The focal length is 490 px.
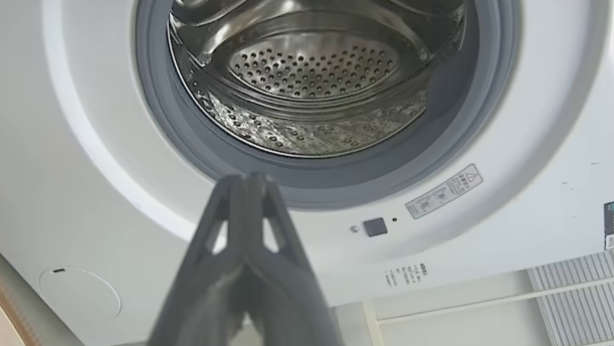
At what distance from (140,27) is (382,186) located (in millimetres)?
299

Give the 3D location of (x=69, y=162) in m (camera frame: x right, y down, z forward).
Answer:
(-0.259, -0.011, 0.519)

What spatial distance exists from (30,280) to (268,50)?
51.8 centimetres

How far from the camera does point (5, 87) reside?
0.467 meters

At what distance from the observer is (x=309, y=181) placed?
1.860 ft

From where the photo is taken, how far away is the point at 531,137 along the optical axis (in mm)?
506

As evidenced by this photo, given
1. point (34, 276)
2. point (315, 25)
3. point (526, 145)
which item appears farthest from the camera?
point (315, 25)

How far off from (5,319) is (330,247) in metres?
0.355

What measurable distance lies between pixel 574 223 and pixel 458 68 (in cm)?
21.3

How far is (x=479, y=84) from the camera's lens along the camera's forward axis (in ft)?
1.564

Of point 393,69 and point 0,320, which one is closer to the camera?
point 0,320

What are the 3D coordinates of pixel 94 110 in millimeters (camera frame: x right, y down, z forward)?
(-221, -65, 497)

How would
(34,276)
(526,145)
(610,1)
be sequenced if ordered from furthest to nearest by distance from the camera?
(34,276), (526,145), (610,1)

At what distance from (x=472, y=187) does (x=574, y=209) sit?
102 mm

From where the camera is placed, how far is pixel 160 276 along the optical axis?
0.616 m

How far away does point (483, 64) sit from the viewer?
46.4cm

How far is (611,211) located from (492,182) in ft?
0.403

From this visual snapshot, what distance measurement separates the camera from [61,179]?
0.534m

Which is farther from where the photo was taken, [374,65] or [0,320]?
[374,65]

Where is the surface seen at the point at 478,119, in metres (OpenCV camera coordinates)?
(0.165, -0.052, 0.498)

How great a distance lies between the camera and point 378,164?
55.3 cm

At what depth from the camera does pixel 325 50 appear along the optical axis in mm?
843

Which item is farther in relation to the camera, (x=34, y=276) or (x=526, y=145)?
(x=34, y=276)
